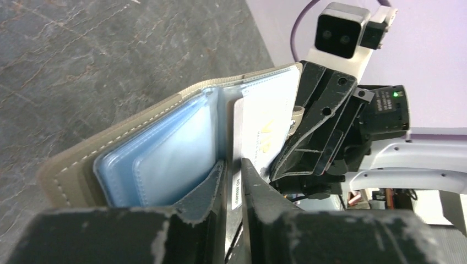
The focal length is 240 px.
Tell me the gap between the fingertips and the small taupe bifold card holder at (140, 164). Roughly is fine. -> 7 cm.
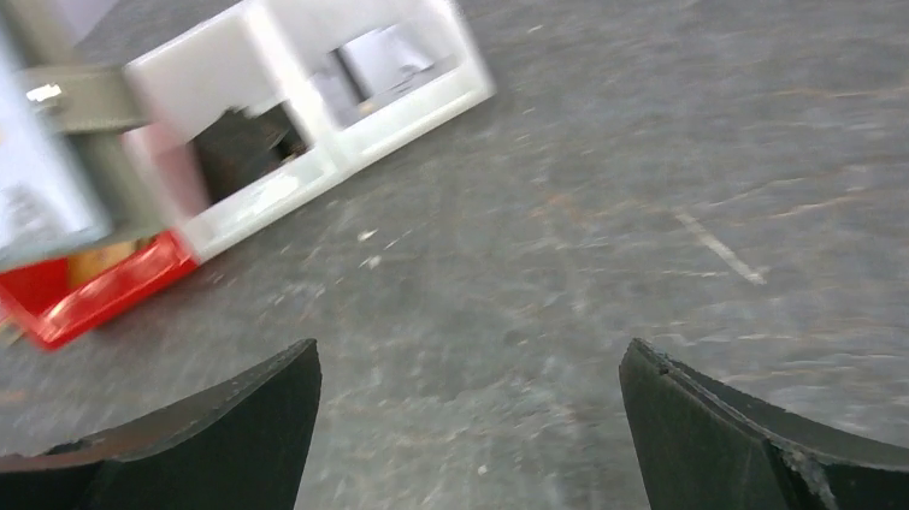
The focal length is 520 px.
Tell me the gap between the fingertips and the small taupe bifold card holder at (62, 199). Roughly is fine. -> 17 cm.
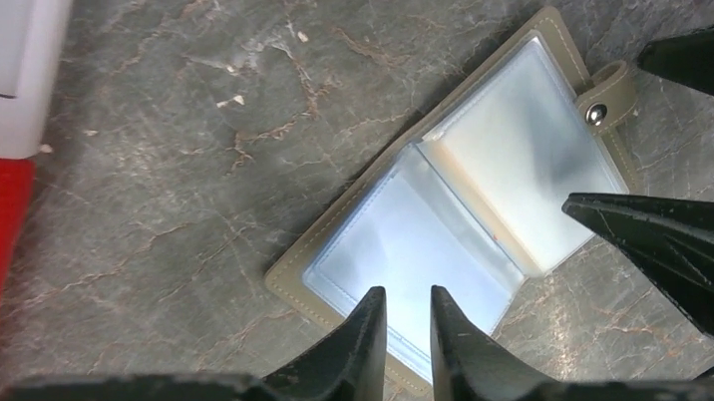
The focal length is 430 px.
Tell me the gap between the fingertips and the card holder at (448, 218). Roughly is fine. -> 5 cm.
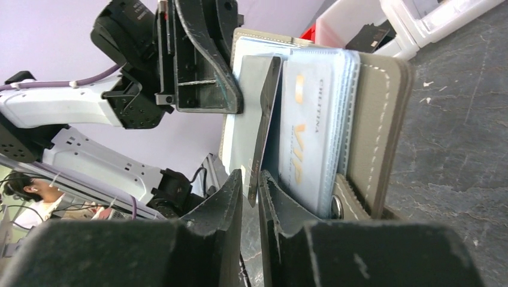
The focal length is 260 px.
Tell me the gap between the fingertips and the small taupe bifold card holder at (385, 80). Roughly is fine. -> 9 cm.
